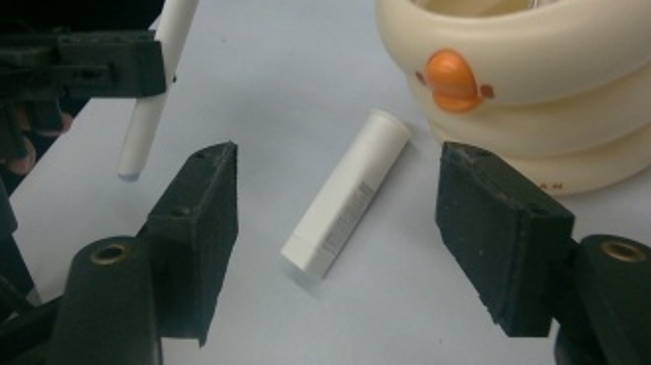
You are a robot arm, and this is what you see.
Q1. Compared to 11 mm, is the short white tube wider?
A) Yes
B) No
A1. A

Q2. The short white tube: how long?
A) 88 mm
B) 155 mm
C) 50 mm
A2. A

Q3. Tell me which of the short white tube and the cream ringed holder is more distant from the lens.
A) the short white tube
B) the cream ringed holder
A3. A

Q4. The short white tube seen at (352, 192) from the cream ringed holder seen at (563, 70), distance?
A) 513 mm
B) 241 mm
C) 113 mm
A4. C

